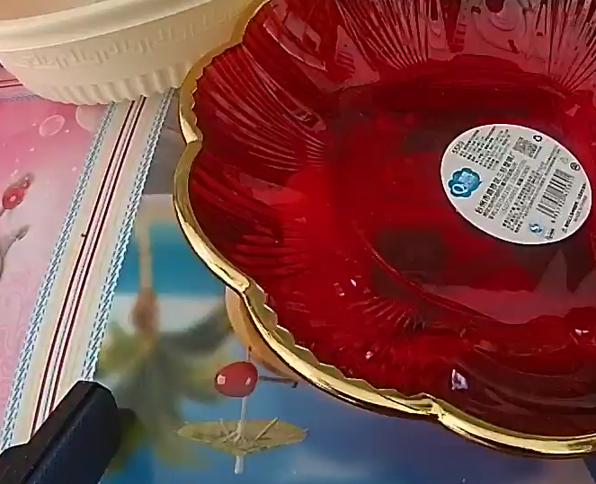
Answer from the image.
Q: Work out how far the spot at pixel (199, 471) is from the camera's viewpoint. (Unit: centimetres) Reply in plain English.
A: The distance between the lens and the spot at pixel (199, 471) is 10.6 cm.
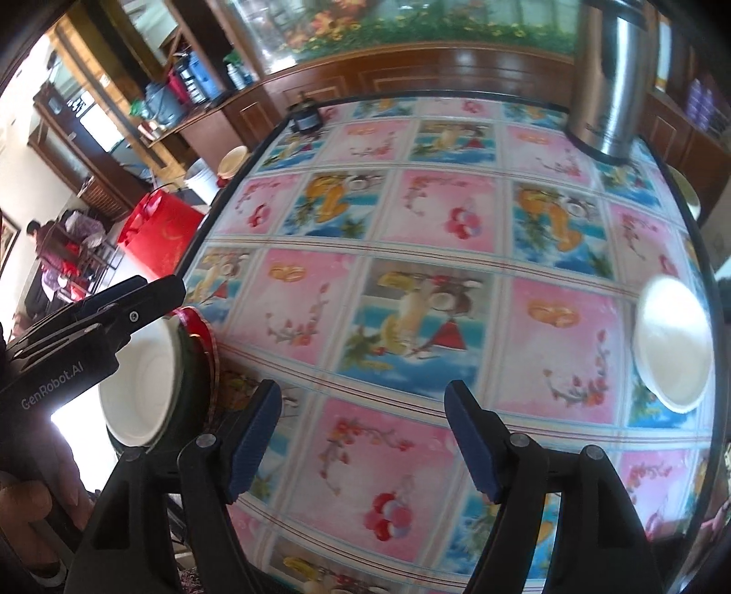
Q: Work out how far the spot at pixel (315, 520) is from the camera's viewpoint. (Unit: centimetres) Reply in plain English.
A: The distance between the lens and the spot at pixel (315, 520) is 19.4 cm.
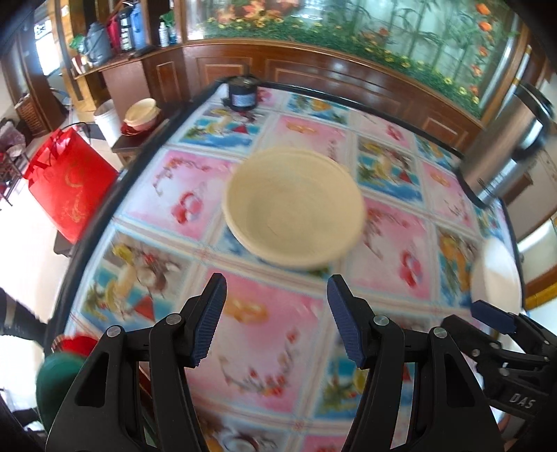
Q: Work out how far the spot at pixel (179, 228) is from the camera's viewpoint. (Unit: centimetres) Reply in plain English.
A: The distance between the lens and the spot at pixel (179, 228) is 23.0 cm.
